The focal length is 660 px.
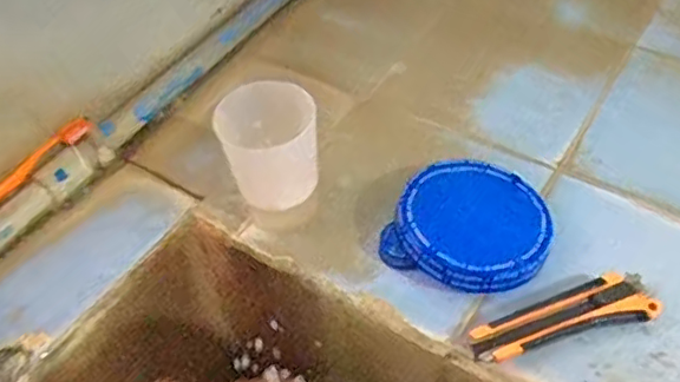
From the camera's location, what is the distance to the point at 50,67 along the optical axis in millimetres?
607

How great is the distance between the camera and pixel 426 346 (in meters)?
0.483

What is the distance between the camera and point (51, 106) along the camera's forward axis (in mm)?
602

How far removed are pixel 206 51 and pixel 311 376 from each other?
1.179ft

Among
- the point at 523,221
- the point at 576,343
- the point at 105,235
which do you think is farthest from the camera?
the point at 105,235

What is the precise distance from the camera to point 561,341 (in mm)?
466

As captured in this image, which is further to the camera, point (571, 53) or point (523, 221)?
point (571, 53)

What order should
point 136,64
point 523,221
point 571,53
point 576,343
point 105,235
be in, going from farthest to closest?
1. point 571,53
2. point 136,64
3. point 105,235
4. point 523,221
5. point 576,343

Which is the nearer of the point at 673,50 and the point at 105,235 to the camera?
the point at 105,235

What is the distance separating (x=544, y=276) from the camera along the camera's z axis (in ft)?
1.721

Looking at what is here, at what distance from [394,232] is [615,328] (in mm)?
173

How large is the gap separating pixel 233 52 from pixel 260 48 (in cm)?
3.1

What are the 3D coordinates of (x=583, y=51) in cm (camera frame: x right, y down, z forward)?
(27.4, -15.7, 74.4)

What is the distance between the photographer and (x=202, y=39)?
716 mm

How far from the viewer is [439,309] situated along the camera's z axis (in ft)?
1.621

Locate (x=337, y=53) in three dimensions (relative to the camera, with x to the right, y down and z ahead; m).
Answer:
(-0.003, -0.149, 0.716)

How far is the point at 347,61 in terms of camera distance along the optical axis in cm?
70.8

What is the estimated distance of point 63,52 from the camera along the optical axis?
0.617 metres

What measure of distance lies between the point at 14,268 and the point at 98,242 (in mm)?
68

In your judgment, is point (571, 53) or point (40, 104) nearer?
point (40, 104)

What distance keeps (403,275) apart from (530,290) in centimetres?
10.5

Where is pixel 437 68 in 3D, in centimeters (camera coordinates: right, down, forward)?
(10.0, -12.6, 68.1)

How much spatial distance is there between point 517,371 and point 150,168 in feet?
1.236
